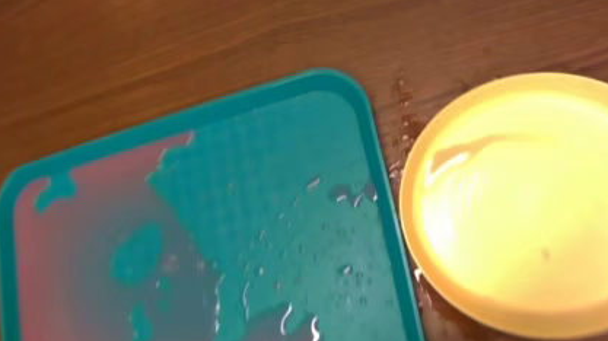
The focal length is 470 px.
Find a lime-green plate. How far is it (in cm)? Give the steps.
Position in the image: (550, 206)
Opposite edges: (552, 73), (552, 338)
Span in pixels = 338 - 73 = 265 px
Real span ~ 18.4 cm
Distance = focal length * real span / span in pixels = 470 * 18.4 / 265 = 32.6 cm
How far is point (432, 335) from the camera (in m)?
0.360
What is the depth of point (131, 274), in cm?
45.9
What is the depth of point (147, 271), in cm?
45.3
